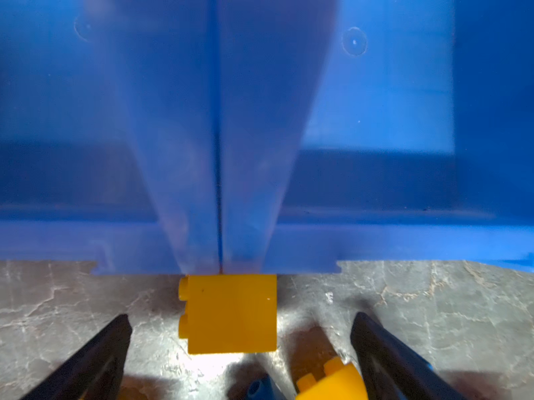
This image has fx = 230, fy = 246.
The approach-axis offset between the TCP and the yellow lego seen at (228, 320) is 0.5 cm.
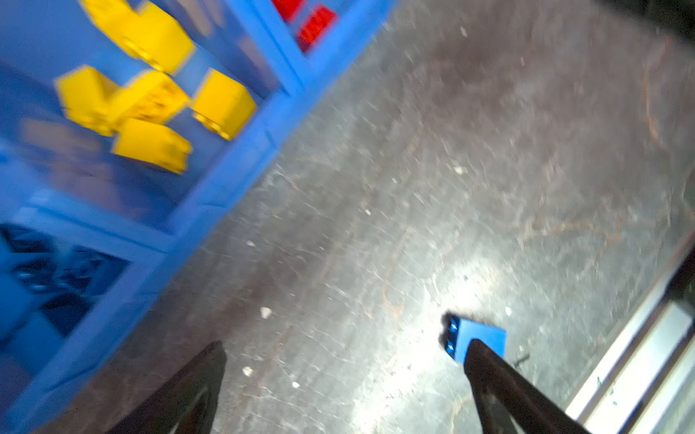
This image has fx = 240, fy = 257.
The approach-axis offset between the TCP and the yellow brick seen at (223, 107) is 16.5 cm.
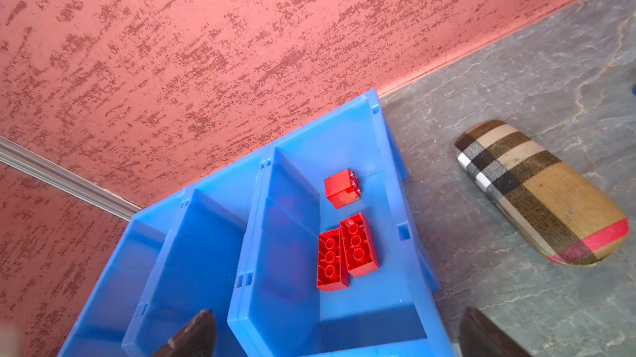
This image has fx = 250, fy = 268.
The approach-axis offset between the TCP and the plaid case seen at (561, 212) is 10.5 cm.
